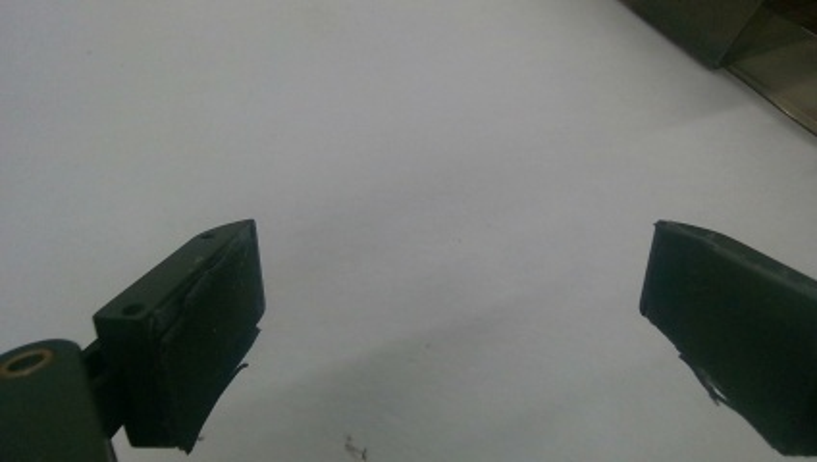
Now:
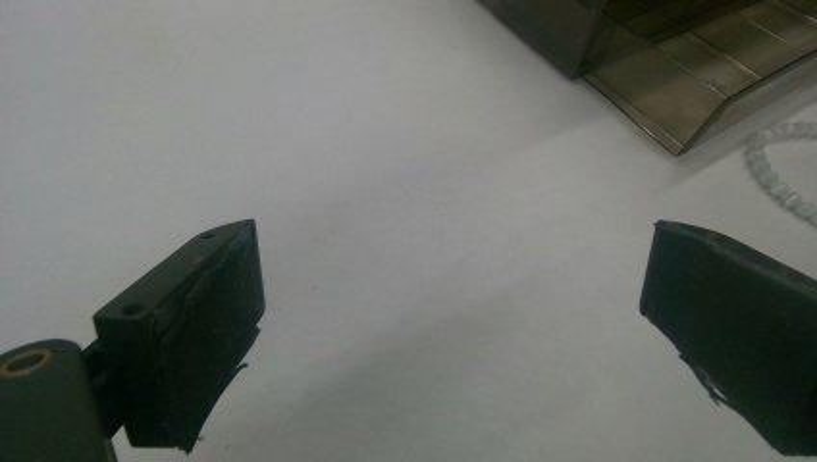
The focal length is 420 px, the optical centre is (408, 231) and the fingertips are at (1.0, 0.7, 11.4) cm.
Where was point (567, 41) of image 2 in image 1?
[715, 32]
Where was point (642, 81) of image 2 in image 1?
[795, 71]
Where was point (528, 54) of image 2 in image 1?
[666, 46]
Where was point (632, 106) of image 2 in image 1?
[779, 96]
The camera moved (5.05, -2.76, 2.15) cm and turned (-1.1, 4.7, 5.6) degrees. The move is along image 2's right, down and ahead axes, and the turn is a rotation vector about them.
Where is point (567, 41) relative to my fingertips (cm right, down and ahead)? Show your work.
Same point in image 1: (715, 32)
Lens distortion: small
Without the rotation = (715, 32) rotated by (1.1, -4.7, -5.6) degrees = (648, 6)
Parallax in x = 648 − 567 = 81 px
Pixels from centre = 648 − 408 = 240 px
Depth = (focal length × move right − pixels from centre × move ahead) ÷ parallax = (420 × 5.05 − 240 × 2.15) ÷ 81 = (2121 − 516) ÷ 81 = 1605 ÷ 81 = 19.8 cm
Right of the camera = (x − centre x) × depth ÷ focal length = (567 − 408) × 19.8 ÷ 420 = 7.5 cm
Down from the camera = (y − centre y) × depth ÷ focal length = (41 − 231) × 19.8 ÷ 420 = -9.0 cm
From the fingertips = (right, down, depth) − fingertips = (7.5, -9.0, 19.8) − (1.0, 0.7, 11.4) = (6.5, -9.7, 8.4) cm
Between the fingers? no
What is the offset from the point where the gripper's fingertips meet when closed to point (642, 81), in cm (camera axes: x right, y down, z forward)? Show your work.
Same point in image 1: (795, 71)
Lens distortion: small
Without the rotation = (795, 71) rotated by (1.1, -4.7, -5.6) degrees = (722, 39)
Parallax in x = 722 − 642 = 80 px
Pixels from centre = 722 − 408 = 314 px
Depth = (focal length × move right − pixels from centre × move ahead) ÷ parallax = (420 × 5.05 − 314 × 2.15) ÷ 80 = (2121 − 675.1) ÷ 80 = 1445.9 ÷ 80 = 18.1 cm
Right of the camera = (x − centre x) × depth ÷ focal length = (642 − 408) × 18.1 ÷ 420 = 10.1 cm
Down from the camera = (y − centre y) × depth ÷ focal length = (81 − 231) × 18.1 ÷ 420 = -6.5 cm
From the fingertips = (right, down, depth) − fingertips = (10.1, -6.5, 18.1) − (1.0, 0.7, 11.4) = (9.1, -7.2, 6.7) cm
Between the fingers? no
